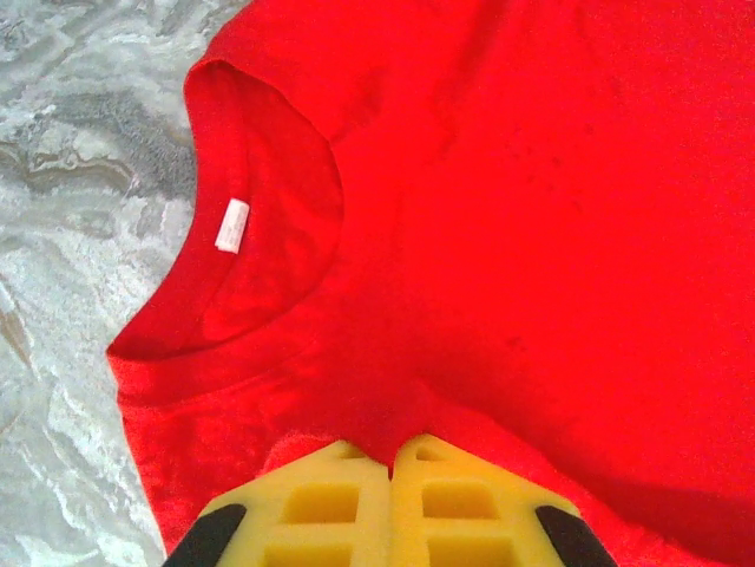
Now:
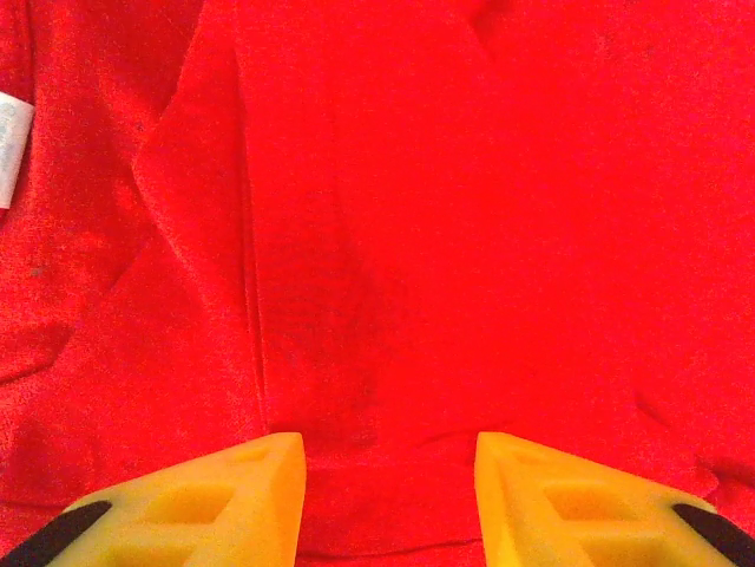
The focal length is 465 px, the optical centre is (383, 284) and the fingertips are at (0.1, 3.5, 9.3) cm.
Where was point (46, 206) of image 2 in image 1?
[256, 250]
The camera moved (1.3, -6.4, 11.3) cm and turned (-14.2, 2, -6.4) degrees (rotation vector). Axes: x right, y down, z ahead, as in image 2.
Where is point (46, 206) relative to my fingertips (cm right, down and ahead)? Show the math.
Same point in image 1: (256, 250)
Lens distortion: small
With the camera's turn undone = (256, 250) rotated by (14.2, -2, 6.4) degrees = (242, 112)
Parallax in x = 242 - 46 = 196 px
Pixels from centre = 242 - 383 = -141 px
Depth = (focal length * move right - pixels from centre * move ahead) / parallax = (465 * 1.3 - (-141) * 11.3) / 196 = (604.5 - (-1593.3)) / 196 = 2197.8 / 196 = 11.2 cm
Right of the camera = (x - centre x) * depth / focal length = (46 - 383) * 11.2 / 465 = -8.1 cm
Down from the camera = (y - centre y) * depth / focal length = (206 - 284) * 11.2 / 465 = -1.9 cm
From the fingertips = (right, down, depth) - fingertips = (-8.1, -1.9, 11.2) - (0.1, 3.5, 9.3) = (-8.2, -5.4, 1.9) cm
Would closing now pinch that exact spot? no
